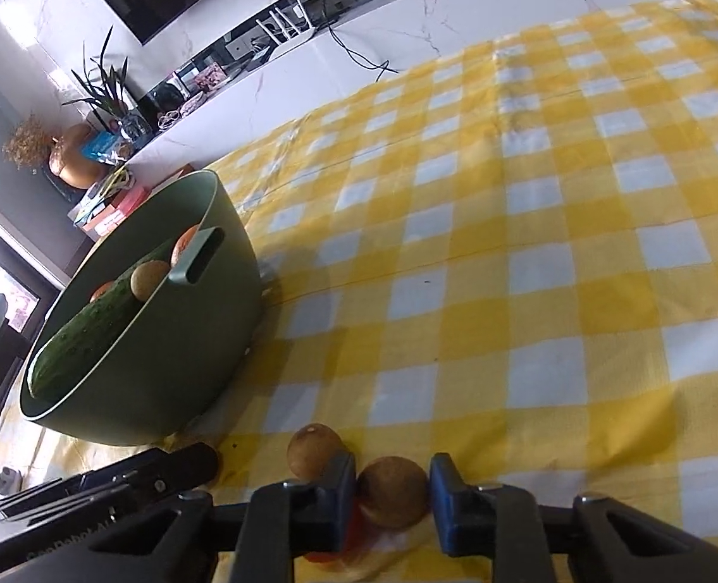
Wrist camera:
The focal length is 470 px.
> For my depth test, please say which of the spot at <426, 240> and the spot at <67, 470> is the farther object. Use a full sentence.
Of the spot at <426, 240> and the spot at <67, 470>, the one sitting further away is the spot at <67, 470>.
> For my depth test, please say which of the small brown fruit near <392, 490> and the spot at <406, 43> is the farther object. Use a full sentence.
Of the small brown fruit near <392, 490> and the spot at <406, 43>, the one sitting further away is the spot at <406, 43>.
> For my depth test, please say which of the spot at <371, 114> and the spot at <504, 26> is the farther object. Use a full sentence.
Of the spot at <371, 114> and the spot at <504, 26>, the one sitting further away is the spot at <504, 26>.
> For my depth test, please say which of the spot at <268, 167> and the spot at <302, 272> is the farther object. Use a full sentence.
Of the spot at <268, 167> and the spot at <302, 272>, the one sitting further away is the spot at <268, 167>.
